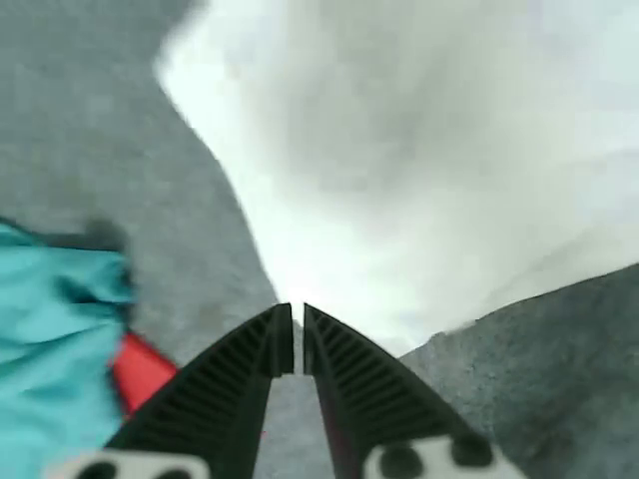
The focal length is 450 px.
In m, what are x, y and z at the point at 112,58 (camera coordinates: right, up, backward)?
(-0.086, 0.076, -0.189)

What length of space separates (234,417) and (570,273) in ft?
0.529

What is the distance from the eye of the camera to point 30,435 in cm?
22.3

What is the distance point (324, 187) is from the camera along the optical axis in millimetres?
193

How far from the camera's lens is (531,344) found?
19.9 centimetres

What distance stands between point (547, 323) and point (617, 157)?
0.241ft

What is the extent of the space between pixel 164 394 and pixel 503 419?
0.561 feet

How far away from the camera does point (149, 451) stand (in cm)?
7.7

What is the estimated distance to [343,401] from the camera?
9.3 cm

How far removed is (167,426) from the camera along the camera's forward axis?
8.4cm

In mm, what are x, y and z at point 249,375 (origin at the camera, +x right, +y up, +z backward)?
(-15, -30, -101)

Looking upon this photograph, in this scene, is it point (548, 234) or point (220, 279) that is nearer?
point (548, 234)

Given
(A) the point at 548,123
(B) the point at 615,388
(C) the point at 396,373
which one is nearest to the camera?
(C) the point at 396,373

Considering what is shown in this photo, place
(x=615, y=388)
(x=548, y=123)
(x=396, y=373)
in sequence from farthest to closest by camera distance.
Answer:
(x=615, y=388) > (x=548, y=123) > (x=396, y=373)

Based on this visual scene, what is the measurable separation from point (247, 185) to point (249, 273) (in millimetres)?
41

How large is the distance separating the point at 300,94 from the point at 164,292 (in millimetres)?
111

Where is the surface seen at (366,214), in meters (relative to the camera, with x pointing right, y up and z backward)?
(0.021, 0.011, -0.193)

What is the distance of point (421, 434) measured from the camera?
8.1cm

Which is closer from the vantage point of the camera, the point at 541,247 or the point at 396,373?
the point at 396,373

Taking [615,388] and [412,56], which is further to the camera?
[615,388]

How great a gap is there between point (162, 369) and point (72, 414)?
0.046 metres

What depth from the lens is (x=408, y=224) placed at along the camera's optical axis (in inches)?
7.58

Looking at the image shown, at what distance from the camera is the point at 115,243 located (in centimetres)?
20.9
